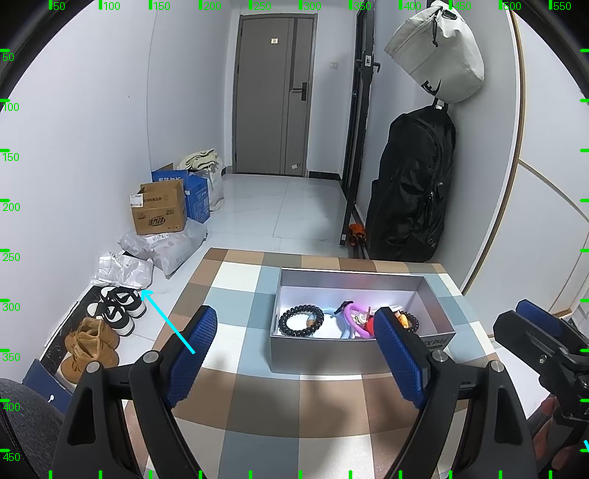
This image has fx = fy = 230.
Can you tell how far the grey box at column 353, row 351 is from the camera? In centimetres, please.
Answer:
Around 17.8 cm.
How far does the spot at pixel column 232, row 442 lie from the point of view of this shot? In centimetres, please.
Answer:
Around 13.4 cm.
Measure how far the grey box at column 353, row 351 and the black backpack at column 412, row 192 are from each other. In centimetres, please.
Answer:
Around 42.6 cm.
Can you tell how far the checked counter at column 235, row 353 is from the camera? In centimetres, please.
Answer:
Around 21.6 cm.
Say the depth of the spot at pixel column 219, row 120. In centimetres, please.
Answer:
Around 197.8 cm.
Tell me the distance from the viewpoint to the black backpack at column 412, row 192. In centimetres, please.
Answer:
Around 46.2 cm.
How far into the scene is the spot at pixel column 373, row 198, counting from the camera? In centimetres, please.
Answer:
Around 65.3 cm.
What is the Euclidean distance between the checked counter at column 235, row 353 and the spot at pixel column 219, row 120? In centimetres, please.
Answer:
Around 239.3 cm.
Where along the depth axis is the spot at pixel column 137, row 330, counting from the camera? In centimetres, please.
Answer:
Around 65.2 cm.
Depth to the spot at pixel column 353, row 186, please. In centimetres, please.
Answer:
Around 106.4 cm.
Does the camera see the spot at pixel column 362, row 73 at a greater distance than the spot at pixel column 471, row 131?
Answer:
Yes.
